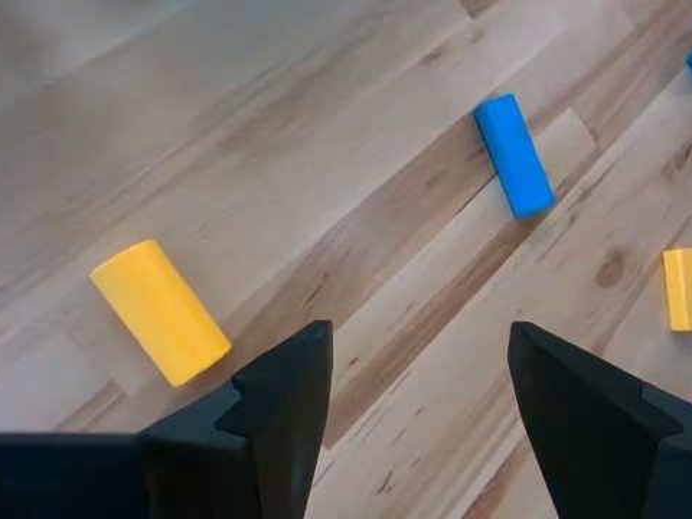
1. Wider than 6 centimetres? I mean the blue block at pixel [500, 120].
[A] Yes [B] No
B
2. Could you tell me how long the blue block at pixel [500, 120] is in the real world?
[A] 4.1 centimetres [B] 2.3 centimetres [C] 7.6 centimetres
C
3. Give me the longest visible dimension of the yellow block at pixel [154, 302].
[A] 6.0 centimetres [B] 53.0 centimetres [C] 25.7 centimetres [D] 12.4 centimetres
A
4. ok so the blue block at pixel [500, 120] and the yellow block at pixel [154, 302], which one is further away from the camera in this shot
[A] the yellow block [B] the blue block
B
